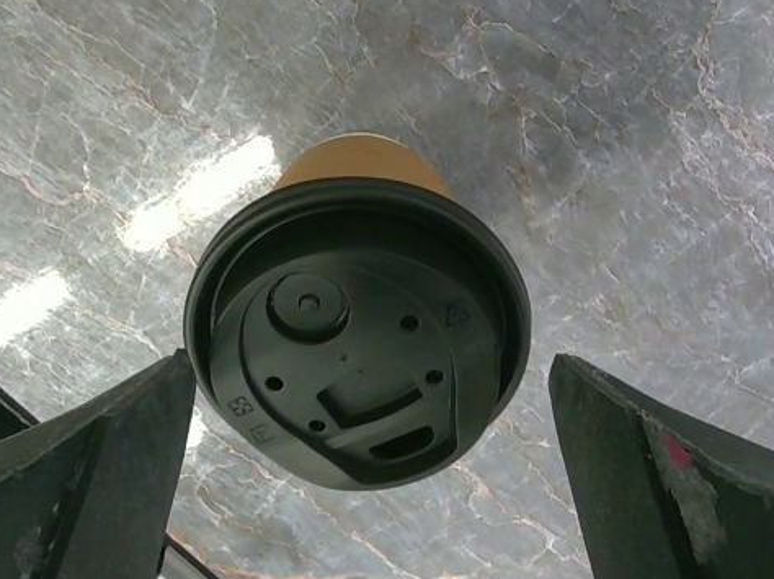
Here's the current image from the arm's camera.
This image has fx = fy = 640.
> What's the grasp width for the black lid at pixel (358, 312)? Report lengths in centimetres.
8.1
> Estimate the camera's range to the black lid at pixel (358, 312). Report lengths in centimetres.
14.5
